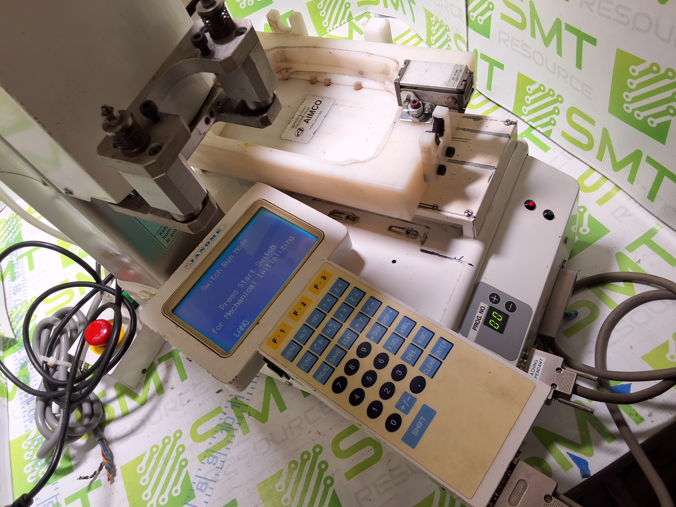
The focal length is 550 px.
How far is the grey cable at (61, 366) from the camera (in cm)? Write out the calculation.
Opposite edges: (63, 308), (70, 442)
Actual size: about 14.7 cm
Size in the image = sqrt((70 - 63)^2 + (442 - 308)^2) = 134 px
Distance = focal length * actual size / size in the image = 550 * 14.7 / 134 = 60.3 cm
